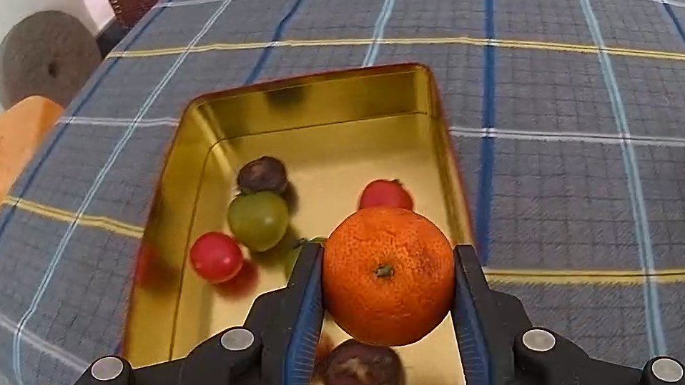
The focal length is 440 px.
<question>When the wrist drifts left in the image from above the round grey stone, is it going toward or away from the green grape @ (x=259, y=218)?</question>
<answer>away from</answer>
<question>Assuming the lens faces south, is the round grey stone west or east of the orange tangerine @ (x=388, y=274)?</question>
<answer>east</answer>
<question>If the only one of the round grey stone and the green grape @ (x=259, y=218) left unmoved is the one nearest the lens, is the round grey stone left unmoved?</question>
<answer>no</answer>
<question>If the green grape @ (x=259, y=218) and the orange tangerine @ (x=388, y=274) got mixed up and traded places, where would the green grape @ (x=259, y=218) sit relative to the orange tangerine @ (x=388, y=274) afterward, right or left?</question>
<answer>right</answer>
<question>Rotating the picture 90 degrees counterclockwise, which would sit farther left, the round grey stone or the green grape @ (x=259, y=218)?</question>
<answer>the round grey stone</answer>
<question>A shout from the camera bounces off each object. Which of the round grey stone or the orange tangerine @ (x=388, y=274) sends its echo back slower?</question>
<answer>the round grey stone</answer>
